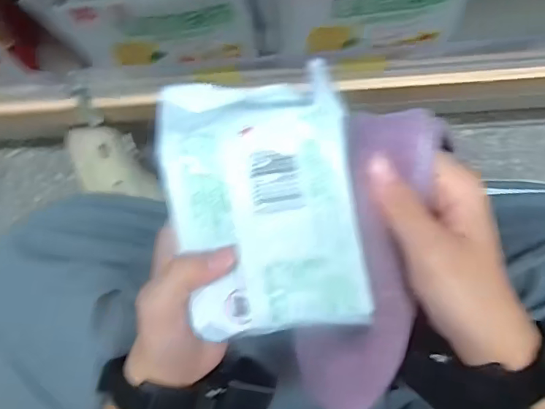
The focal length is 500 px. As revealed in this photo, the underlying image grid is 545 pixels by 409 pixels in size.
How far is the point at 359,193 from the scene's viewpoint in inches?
10.22

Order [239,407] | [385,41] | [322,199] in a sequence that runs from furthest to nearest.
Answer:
1. [385,41]
2. [239,407]
3. [322,199]

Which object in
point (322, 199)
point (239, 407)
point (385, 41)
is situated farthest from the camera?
point (385, 41)

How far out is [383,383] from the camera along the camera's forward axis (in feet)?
0.95

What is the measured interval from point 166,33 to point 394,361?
0.851 feet

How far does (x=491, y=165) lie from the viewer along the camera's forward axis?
0.54 metres

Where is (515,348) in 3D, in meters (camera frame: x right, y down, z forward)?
(0.123, 0.073, 0.255)

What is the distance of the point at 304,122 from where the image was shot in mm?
245

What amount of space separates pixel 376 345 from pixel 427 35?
0.22m

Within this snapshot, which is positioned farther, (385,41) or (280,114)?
(385,41)

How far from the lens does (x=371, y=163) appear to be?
0.844 feet

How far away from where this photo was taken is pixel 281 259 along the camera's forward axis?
0.25 metres

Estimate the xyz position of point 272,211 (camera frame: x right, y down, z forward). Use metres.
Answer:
(0.000, 0.003, 0.254)

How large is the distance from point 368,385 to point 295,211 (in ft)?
0.37

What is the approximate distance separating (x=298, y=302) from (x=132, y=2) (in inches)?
8.51

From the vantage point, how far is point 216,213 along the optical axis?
0.26 meters

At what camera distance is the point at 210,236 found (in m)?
0.26

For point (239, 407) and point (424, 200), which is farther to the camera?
point (239, 407)

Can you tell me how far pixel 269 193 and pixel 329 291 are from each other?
0.06 meters

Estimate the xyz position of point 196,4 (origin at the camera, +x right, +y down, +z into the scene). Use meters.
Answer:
(-0.049, -0.130, 0.328)

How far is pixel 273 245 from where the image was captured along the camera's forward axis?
0.25m

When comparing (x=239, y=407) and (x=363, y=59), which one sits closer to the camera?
(x=239, y=407)

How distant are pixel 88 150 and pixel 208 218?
0.25m
